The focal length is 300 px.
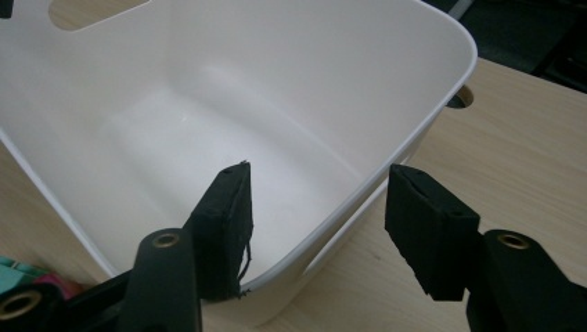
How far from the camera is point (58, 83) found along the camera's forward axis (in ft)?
0.819

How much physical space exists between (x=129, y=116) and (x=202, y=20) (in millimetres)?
117

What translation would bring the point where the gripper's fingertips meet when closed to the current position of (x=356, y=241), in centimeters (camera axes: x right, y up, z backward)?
(4.1, -5.4, -12.6)

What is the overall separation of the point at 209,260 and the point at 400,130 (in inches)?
7.79

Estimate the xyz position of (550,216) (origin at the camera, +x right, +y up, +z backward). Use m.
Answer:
(0.222, -0.044, -0.257)

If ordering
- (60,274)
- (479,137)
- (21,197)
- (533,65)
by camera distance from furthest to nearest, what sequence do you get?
(533,65), (479,137), (21,197), (60,274)

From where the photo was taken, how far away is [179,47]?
11.66 inches

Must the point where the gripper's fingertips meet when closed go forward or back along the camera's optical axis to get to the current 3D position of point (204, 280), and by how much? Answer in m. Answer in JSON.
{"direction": "back", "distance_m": 0.039}

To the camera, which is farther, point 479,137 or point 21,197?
point 479,137

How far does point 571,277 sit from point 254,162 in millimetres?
266

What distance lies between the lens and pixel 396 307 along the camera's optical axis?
213 mm

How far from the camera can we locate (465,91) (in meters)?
0.351

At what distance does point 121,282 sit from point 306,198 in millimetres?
194

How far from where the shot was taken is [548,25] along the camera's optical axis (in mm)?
1560

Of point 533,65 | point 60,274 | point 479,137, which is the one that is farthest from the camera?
point 533,65

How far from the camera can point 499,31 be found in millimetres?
1521

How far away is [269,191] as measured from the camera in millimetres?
253

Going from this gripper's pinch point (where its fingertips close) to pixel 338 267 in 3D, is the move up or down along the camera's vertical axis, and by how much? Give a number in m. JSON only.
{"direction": "down", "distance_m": 0.071}

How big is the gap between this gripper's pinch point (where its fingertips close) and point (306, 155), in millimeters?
160

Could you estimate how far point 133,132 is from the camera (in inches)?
11.15

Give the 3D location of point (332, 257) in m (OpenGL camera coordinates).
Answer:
(0.031, -0.071, -0.231)

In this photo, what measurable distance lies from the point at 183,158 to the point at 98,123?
0.287 ft

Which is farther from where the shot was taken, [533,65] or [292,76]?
[533,65]

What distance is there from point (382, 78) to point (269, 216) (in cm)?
13.9

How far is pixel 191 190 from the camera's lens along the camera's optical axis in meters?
0.254

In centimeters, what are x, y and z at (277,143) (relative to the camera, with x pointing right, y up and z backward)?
(-1.4, 2.0, -27.8)

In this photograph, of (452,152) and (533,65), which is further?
(533,65)
